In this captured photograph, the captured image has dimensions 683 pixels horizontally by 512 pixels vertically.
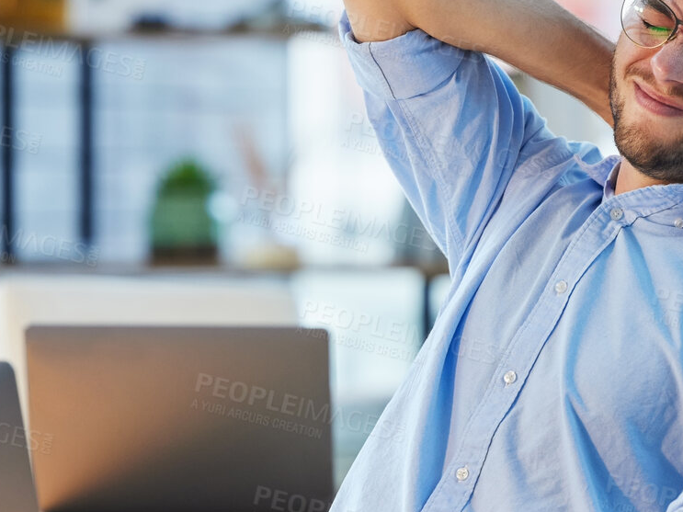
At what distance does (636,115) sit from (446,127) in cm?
24

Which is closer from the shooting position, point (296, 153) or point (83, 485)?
point (83, 485)

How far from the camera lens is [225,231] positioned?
4.52 meters

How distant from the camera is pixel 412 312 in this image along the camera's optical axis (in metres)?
5.01

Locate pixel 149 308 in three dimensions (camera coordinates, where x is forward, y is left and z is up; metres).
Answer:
(2.61, 0.28, -0.08)

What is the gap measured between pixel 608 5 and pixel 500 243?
3125 millimetres

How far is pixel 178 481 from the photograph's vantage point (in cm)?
227

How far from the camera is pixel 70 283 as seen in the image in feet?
8.42

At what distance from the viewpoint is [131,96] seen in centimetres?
482

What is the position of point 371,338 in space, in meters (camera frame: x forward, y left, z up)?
(4.96, -0.08, -0.23)

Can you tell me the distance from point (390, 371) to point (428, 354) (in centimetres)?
315

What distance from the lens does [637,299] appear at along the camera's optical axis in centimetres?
176

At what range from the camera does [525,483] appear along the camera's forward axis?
1735 mm

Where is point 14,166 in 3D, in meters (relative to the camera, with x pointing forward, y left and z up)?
(4.70, 0.85, 0.23)

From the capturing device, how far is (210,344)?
84.4 inches

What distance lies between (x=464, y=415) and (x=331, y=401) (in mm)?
353

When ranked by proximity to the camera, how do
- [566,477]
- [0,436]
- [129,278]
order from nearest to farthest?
[0,436], [566,477], [129,278]

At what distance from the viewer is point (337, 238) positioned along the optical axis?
4.68 m

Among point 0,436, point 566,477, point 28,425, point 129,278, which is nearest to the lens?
point 0,436

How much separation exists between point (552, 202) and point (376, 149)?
10.2 ft

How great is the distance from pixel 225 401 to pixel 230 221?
2421 mm

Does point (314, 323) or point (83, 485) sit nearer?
point (83, 485)

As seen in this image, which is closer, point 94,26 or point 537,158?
point 537,158
